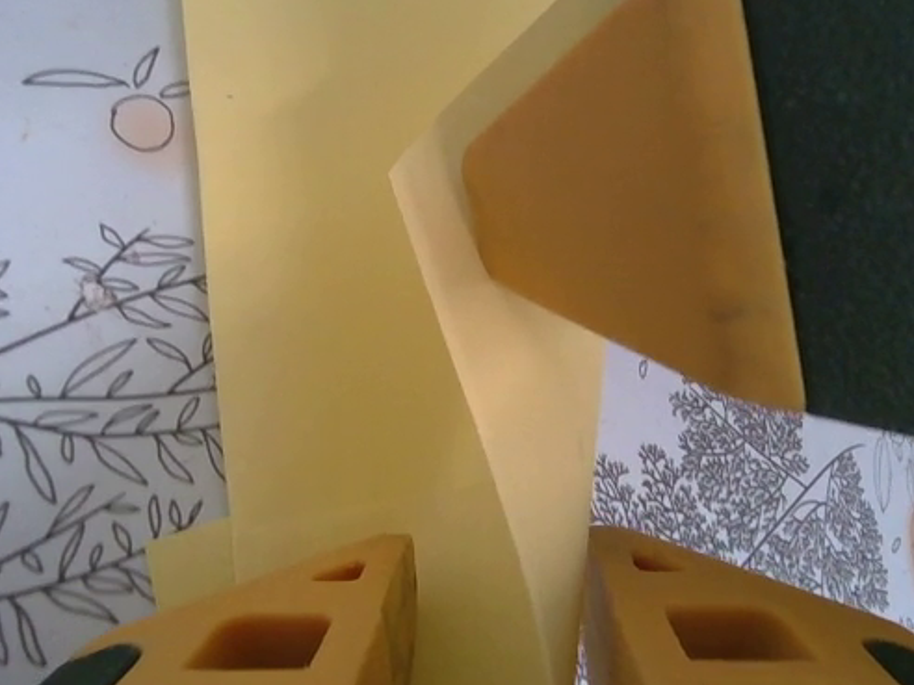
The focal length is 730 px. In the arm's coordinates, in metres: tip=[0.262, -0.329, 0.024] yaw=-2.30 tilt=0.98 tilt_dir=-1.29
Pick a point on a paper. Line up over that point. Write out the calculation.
Paper: at (348, 6)
Going straight down, the gripper lands at: (497, 565)
Offset right in the picture ≈ -0.020 m
Offset up in the picture ≈ 0.087 m
Picture right, in the arm's axes = (cos(yaw), sin(yaw)) = (cos(-2.30), sin(-2.30)) = (-0.666, -0.746)
Picture up, in the arm's axes = (-sin(yaw), cos(yaw)) = (0.746, -0.666)
Move = offset right * picture right + offset up * picture up = -0.020 * (-0.666, -0.746) + 0.087 * (0.746, -0.666) = (0.078, -0.043) m
Target = tip + move = (0.262, -0.329) + (0.078, -0.043) = (0.340, -0.372) m
Distance to move = sqrt(0.078^2 + (-0.043)^2) = 0.089 m
Lined up to begin with (within 0.02 m)? 0.089 >= 0.02, so no
